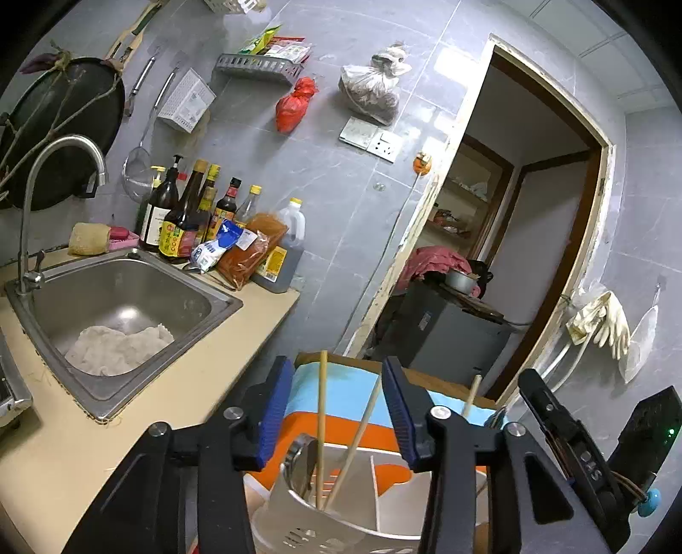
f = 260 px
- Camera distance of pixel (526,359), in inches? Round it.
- Its depth is about 34 in.
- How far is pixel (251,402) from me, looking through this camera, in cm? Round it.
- Looks like 9 cm.
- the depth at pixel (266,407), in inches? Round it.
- I'd estimate 3 in.
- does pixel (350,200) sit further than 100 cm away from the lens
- no
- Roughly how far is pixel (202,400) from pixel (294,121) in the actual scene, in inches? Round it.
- Looks like 27 in.
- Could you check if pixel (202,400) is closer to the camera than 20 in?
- yes
